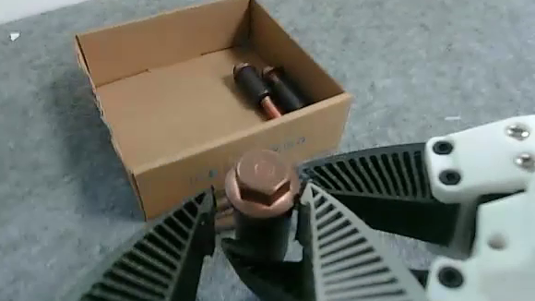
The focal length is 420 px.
Operator: From the camera's view, to reach the copper bolt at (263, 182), which way must the box at (181, 123) travel horizontally?
Robot: right
Operator: Would the gripper, opening to 2.9 cm, be wide enough for the copper bolt?
Robot: yep
Operator: The copper bolt remains still. In the picture, must the box at (181, 123) travel down or up to get to it?
Robot: down
Operator: The copper bolt is staying where it is; to get the box at (181, 123) there, must it go farther from the camera or closer to it?
Robot: closer
